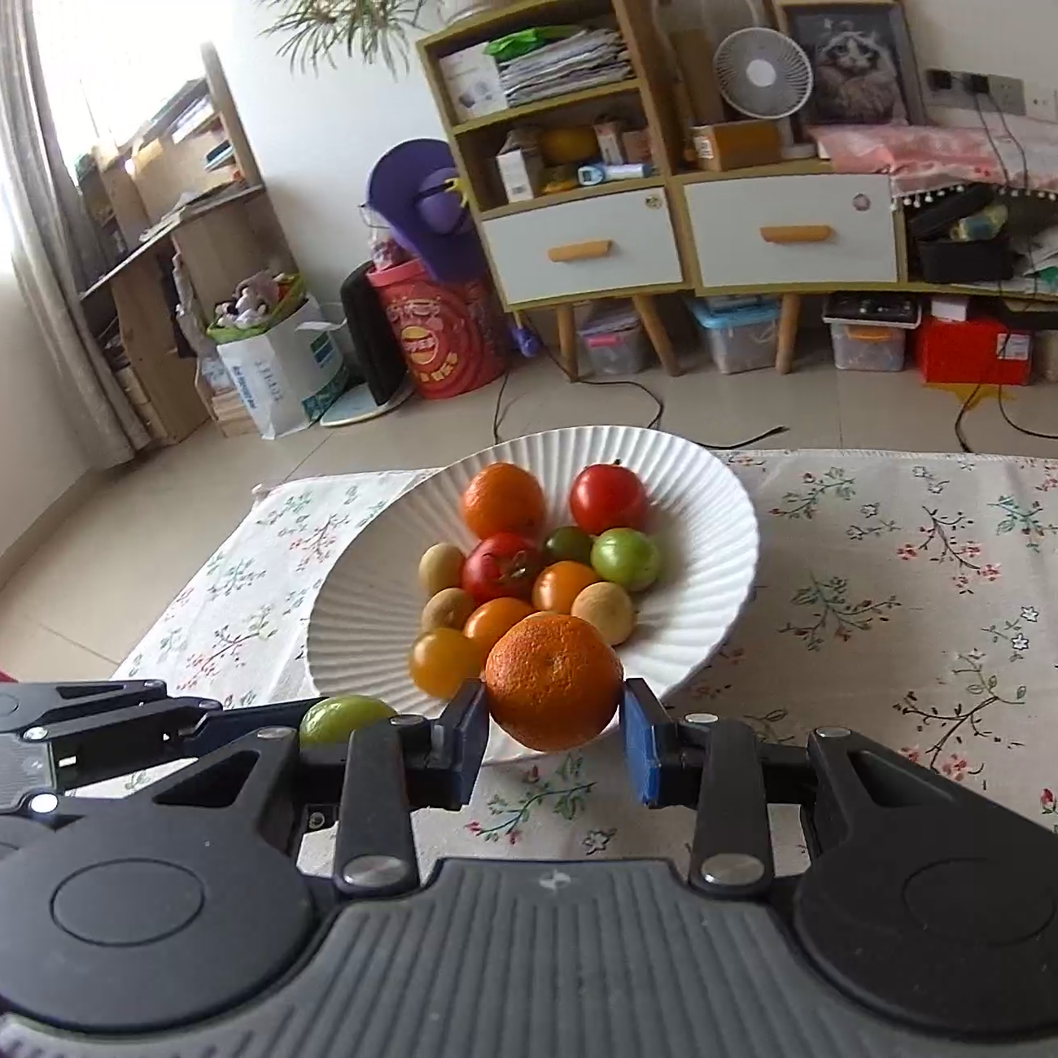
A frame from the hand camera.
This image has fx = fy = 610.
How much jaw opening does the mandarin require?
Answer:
Looks like 3.0 cm.
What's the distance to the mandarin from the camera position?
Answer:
The depth is 12.7 cm.
